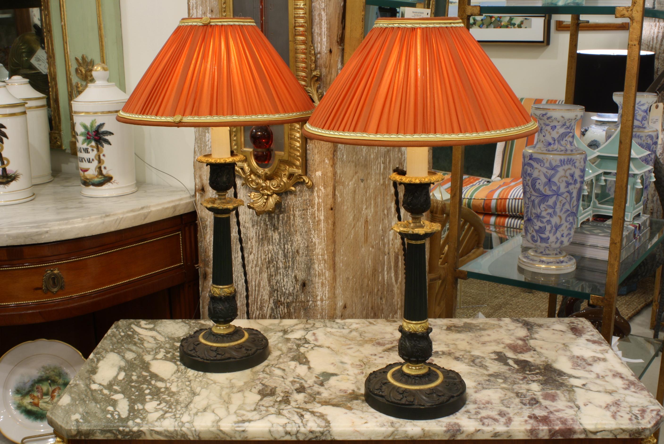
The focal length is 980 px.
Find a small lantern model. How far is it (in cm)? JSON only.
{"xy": [610, 179], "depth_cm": 223.0}
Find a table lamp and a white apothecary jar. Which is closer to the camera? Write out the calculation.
Table lamp: at (418, 117), depth ≈ 149.5 cm
White apothecary jar: at (103, 139), depth ≈ 228.1 cm
Comparison: 149.5 < 228.1
Closer: table lamp
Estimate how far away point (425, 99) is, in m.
1.503
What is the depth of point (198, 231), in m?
2.308
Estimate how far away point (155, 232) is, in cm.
228.5
